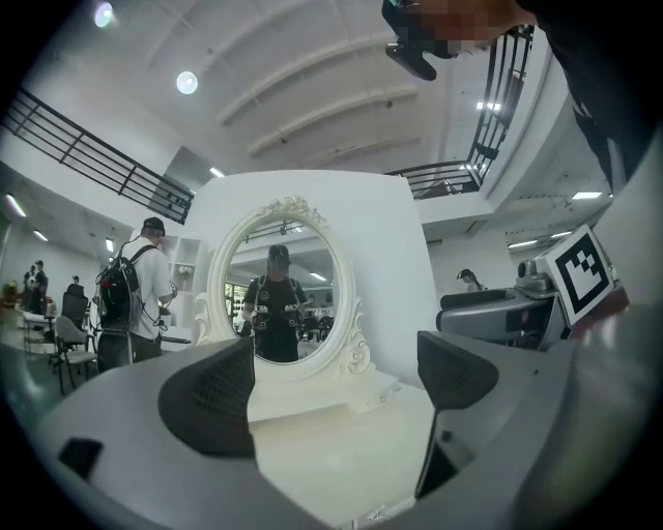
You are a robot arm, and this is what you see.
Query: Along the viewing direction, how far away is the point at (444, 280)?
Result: 2.76 metres.
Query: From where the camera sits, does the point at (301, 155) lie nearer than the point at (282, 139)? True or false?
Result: False.
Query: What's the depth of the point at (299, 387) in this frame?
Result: 0.45 metres.
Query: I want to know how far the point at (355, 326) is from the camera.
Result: 0.62 metres.
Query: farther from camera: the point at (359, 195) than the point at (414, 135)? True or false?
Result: False.
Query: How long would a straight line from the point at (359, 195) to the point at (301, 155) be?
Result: 4.63 metres.
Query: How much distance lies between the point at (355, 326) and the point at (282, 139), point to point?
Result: 5.28 metres.
